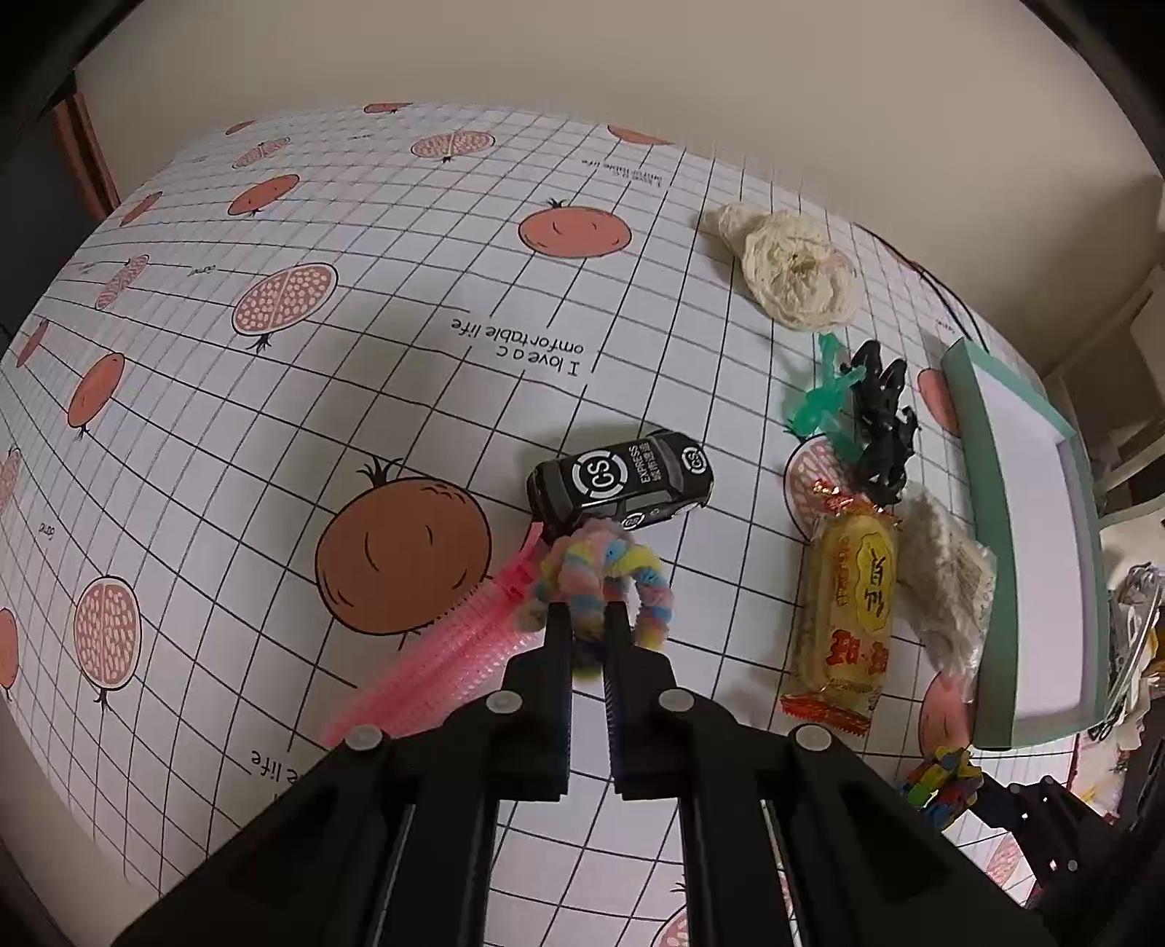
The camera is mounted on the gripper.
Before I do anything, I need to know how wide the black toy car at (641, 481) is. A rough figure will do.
31 millimeters
